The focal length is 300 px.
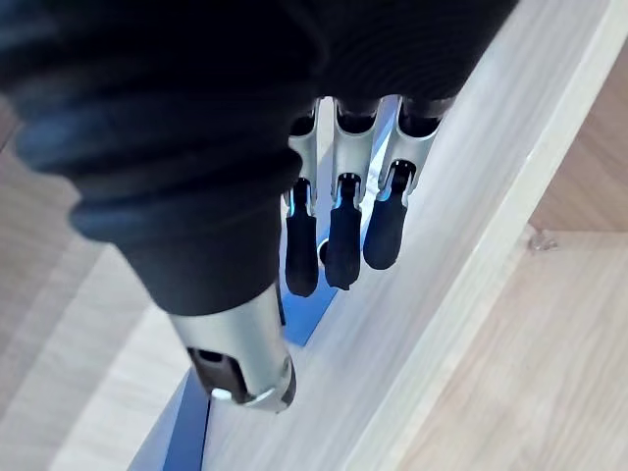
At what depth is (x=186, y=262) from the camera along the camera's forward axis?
0.063 meters

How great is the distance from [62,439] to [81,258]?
261mm

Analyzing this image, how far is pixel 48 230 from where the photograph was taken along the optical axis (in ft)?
1.286

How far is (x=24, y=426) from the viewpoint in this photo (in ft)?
1.331

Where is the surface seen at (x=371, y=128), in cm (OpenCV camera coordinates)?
(2.7, -4.8, 12.0)

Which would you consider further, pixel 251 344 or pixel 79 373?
pixel 79 373

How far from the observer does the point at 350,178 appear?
13.3 centimetres

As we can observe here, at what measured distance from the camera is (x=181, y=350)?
441mm

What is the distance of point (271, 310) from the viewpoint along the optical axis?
80 mm

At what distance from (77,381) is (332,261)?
0.473 m

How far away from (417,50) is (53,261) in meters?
0.500

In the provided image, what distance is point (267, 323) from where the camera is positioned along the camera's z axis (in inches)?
3.13

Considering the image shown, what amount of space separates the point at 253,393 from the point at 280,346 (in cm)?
1.5

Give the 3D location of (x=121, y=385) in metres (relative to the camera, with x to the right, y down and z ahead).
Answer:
(-0.266, 0.200, 0.425)

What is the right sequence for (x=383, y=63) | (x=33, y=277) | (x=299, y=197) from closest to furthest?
(x=383, y=63) → (x=299, y=197) → (x=33, y=277)

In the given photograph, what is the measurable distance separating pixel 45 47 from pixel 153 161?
20 millimetres

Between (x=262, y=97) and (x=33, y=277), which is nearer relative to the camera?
(x=262, y=97)

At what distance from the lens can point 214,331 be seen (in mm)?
73

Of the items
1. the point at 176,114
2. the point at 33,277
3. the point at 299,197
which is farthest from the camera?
the point at 33,277

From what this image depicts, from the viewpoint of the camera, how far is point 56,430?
0.411 m

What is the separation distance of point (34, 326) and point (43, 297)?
0.139 ft

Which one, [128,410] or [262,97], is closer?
[262,97]

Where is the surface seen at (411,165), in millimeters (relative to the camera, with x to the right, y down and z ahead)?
(44, -34, 123)
